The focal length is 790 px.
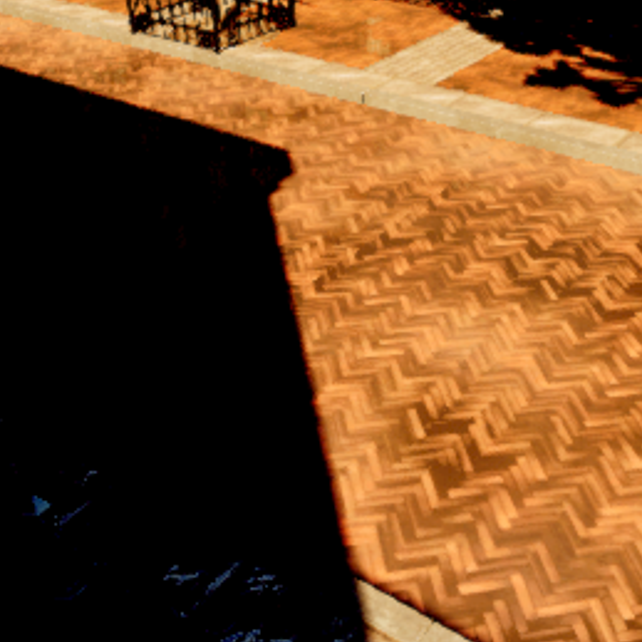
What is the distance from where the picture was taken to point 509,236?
350 inches

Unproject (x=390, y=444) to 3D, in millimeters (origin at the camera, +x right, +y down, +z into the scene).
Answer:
(562, 1000, 6147)

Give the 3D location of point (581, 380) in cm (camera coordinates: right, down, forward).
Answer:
(226, 54, 674)

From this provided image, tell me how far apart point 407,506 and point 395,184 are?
538 centimetres

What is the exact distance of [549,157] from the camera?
34.9 ft

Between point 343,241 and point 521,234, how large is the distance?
1976 mm

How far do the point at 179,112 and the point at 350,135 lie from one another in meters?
2.61

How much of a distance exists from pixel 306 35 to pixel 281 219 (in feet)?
21.5

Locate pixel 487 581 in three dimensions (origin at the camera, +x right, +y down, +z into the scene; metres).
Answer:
(1.11, 1.73, 4.99)

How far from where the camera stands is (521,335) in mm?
7322

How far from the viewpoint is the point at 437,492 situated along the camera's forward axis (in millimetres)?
5693

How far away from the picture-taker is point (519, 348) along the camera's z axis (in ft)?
23.5

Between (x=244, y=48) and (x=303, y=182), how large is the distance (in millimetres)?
4953

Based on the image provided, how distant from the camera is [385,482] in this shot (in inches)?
228

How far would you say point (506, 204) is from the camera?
9.54 meters

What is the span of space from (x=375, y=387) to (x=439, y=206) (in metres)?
3.48

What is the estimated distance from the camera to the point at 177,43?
47.4 ft

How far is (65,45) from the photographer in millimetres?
15006
